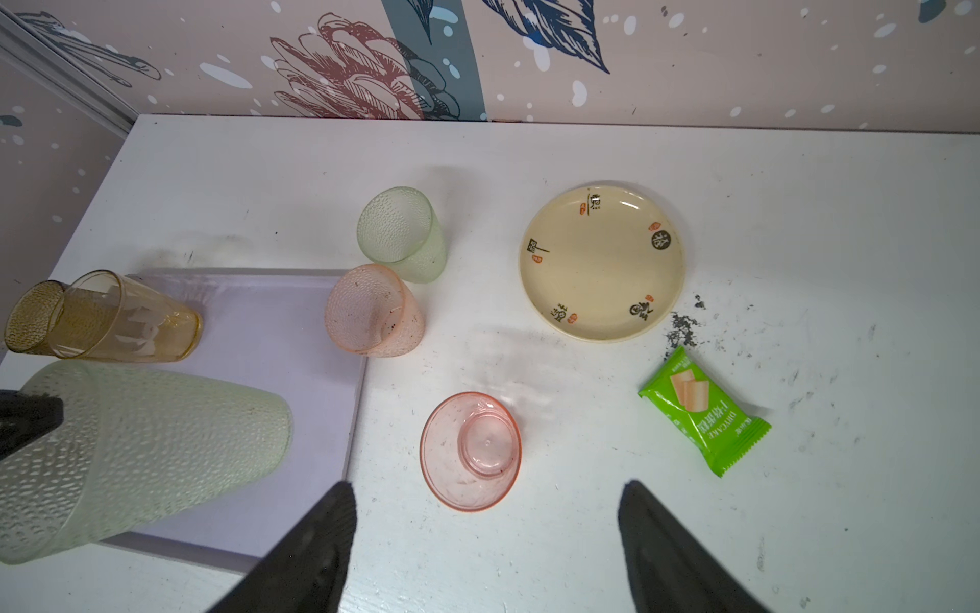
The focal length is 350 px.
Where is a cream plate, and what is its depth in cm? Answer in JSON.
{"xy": [600, 245], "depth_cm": 34.5}
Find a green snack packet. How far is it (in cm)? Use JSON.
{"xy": [685, 394], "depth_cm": 27.9}
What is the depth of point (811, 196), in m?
0.323
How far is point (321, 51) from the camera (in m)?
0.410
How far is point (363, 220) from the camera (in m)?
0.319
